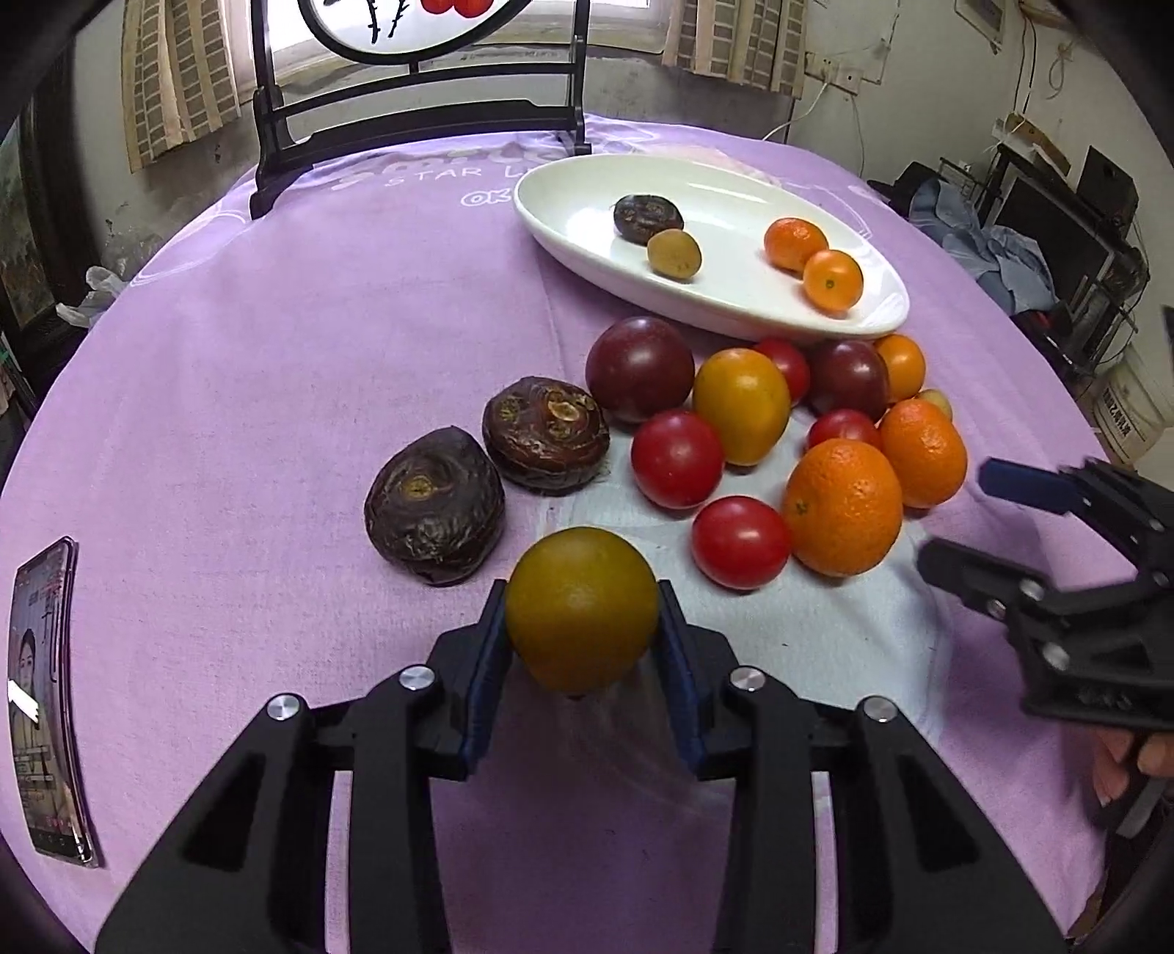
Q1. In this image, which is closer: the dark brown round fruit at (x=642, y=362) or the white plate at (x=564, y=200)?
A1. the dark brown round fruit

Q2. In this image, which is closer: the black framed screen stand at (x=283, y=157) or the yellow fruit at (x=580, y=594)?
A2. the yellow fruit

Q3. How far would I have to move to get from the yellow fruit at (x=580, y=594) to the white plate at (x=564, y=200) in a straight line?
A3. about 10.6 in

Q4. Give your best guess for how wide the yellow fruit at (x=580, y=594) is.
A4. about 1.4 in

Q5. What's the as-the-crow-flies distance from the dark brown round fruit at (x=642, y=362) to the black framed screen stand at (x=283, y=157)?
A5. about 20.1 in

